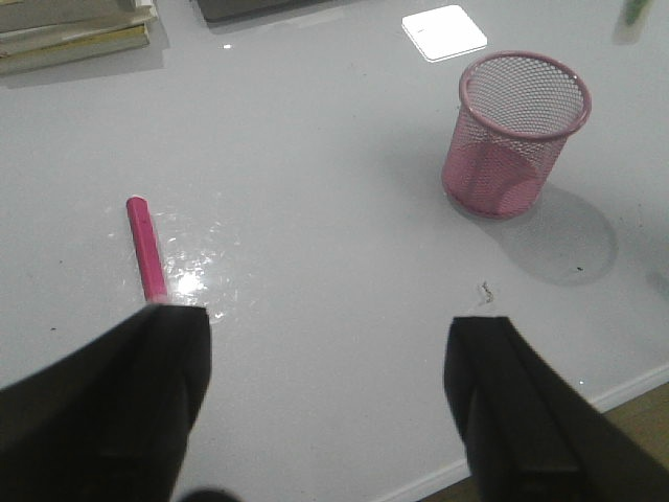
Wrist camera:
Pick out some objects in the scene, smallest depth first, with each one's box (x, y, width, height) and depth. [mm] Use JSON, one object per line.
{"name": "red marker", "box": [126, 197, 42, 106], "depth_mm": 371}
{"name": "pink mesh pen holder", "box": [442, 51, 149, 168], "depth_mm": 405}
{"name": "book", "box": [0, 24, 149, 51], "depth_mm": 523}
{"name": "white square paper", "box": [402, 5, 85, 57], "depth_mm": 549}

